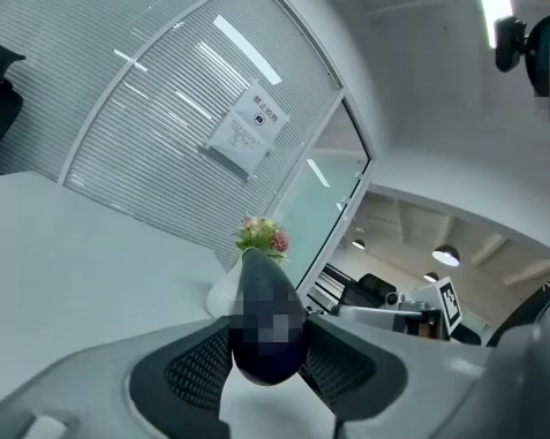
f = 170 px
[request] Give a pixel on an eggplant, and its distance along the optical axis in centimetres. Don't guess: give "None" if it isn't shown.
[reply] (268, 330), 9.0 cm
